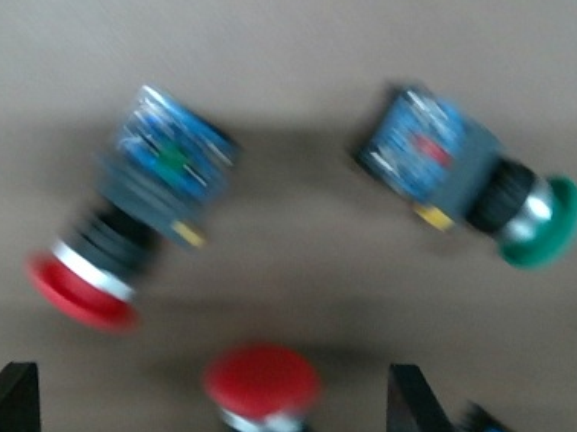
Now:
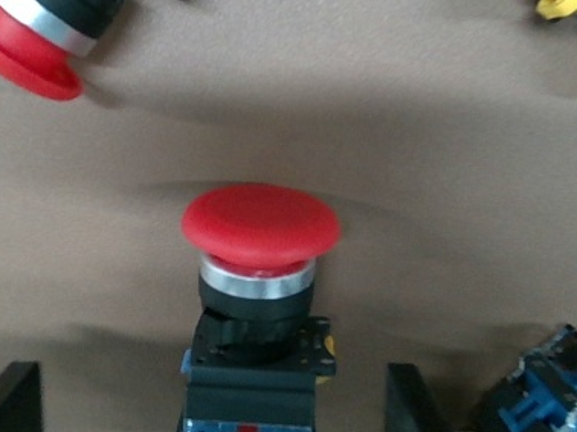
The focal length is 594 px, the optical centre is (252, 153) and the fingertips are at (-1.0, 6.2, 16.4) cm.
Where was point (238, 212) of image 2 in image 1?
[248, 373]
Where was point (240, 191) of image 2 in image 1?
[245, 357]
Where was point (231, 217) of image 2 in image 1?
[244, 378]
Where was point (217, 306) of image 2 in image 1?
out of view
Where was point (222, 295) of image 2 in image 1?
out of view
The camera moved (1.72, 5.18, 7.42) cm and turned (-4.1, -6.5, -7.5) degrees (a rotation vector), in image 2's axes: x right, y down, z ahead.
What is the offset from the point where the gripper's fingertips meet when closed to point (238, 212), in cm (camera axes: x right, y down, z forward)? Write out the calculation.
In image 1: (248, 373)
Lens distortion: small
Corrected for the turn = (248, 373) rotated by (4.1, 6.5, 7.5) degrees = (289, 329)
Shift in y = 329 − 212 = 117 px
Pixels from centre = 329 − 153 = 176 px
Depth = (focal length × move down − pixels from centre × move ahead) ÷ shift = (594 × 5.18 − 176 × 7.42) ÷ 117 = (3076.92 − 1305.92) ÷ 117 = 1771 ÷ 117 = 15.1 cm
Right of the camera = (x − centre x) × depth ÷ focal length = (238 − 252) × 15.1 ÷ 594 = -0.4 cm
Down from the camera = (y − centre y) × depth ÷ focal length = (212 − 153) × 15.1 ÷ 594 = 1.5 cm
From the fingertips = (right, down, depth) − fingertips = (-0.4, 1.5, 15.1) − (-1.0, 6.2, 16.4) = (0.6, -4.7, -1.3) cm
Would closing now pinch that exact spot? no
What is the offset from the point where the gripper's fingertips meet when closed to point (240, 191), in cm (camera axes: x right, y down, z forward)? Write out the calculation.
In image 1: (245, 357)
Lens distortion: small
Corrected for the turn = (245, 357) rotated by (4.1, 6.5, 7.5) degrees = (288, 313)
Shift in y = 313 − 191 = 122 px
Pixels from centre = 313 − 153 = 160 px
Depth = (focal length × move down − pixels from centre × move ahead) ÷ shift = (594 × 5.18 − 160 × 7.42) ÷ 122 = (3076.92 − 1187.2) ÷ 122 = 1889.72 ÷ 122 = 15.5 cm
Right of the camera = (x − centre x) × depth ÷ focal length = (240 − 252) × 15.5 ÷ 594 = -0.3 cm
Down from the camera = (y − centre y) × depth ÷ focal length = (191 − 153) × 15.5 ÷ 594 = 1.0 cm
From the fingertips = (right, down, depth) − fingertips = (-0.3, 1.0, 15.5) − (-1.0, 6.2, 16.4) = (0.7, -5.2, -0.9) cm
Would closing now pinch that exact spot? no
